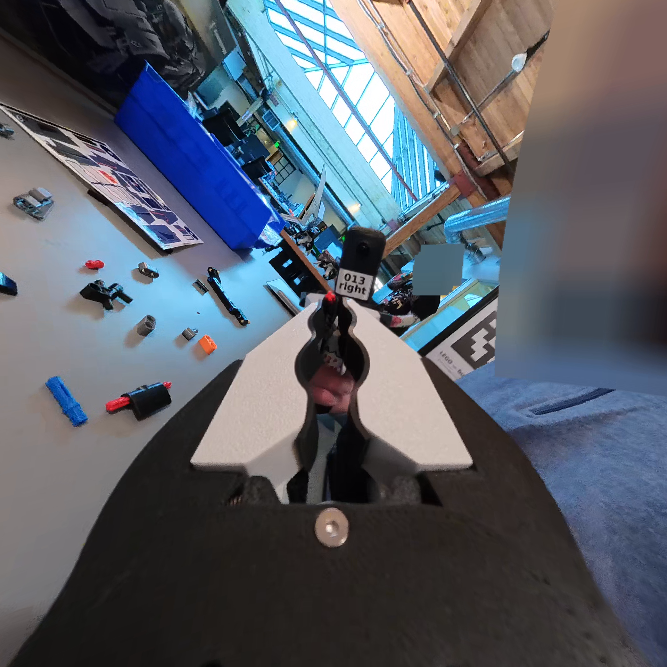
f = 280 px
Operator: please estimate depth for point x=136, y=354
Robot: 17.7 cm from the camera.
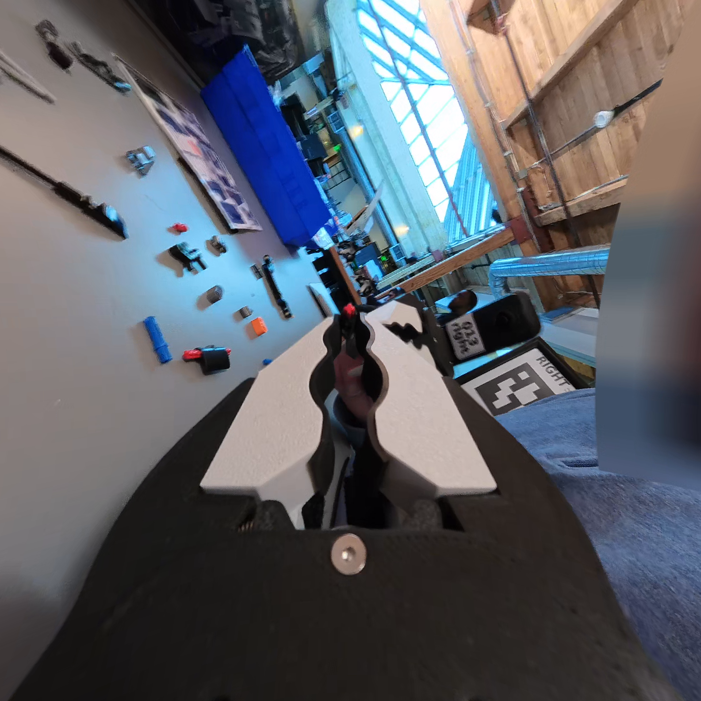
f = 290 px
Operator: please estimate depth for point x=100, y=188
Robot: 16.3 cm from the camera.
